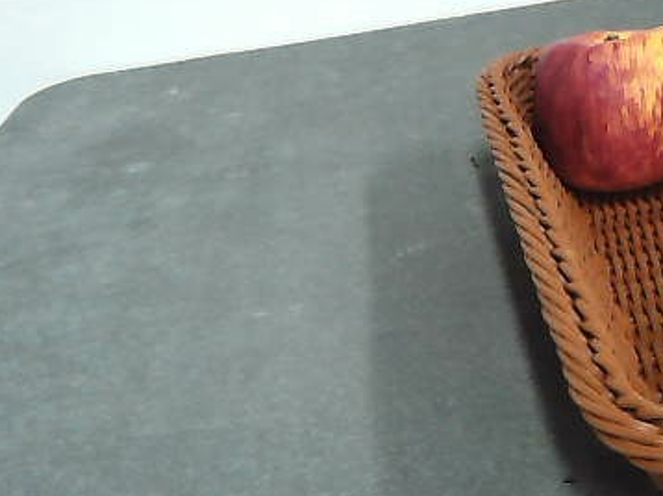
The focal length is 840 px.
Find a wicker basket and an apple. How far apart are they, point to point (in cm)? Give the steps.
Wicker basket: at (658, 280), depth ≈ 33.2 cm
Apple: at (617, 91), depth ≈ 35.2 cm
Offset in the image plane ≈ 8.1 cm
Depth offset = 35.2 - 33.2 = 2.0 cm
Straight-line distance = √(offset in the image plane² + depth offset²) = √(8.1² + 2.0²) = 8.3 cm
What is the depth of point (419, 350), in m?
0.34
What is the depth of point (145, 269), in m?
0.43
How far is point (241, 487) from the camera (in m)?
0.29
